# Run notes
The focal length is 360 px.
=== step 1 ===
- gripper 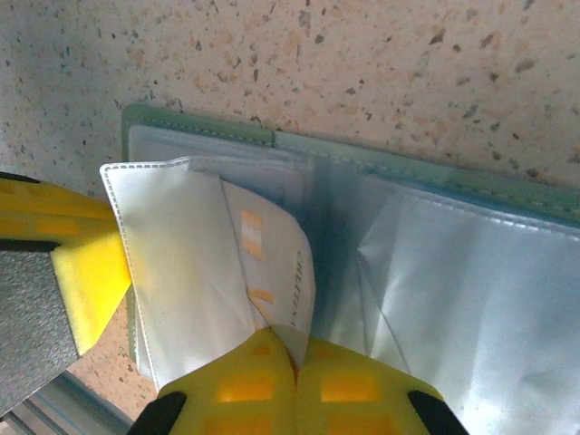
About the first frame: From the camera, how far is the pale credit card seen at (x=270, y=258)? 86 mm
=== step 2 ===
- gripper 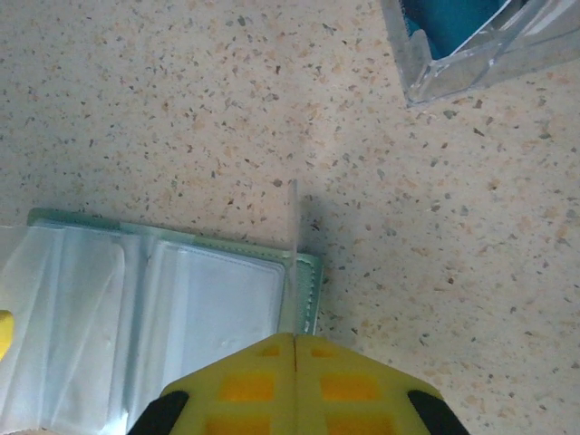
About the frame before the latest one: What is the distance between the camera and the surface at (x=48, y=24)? 127 mm
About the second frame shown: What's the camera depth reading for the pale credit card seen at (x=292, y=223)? 147 mm
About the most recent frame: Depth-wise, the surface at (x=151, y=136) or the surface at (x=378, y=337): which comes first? the surface at (x=378, y=337)
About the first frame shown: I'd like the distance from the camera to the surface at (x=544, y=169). 68 mm
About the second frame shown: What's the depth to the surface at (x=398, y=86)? 135 mm
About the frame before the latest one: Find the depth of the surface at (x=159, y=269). 113 mm
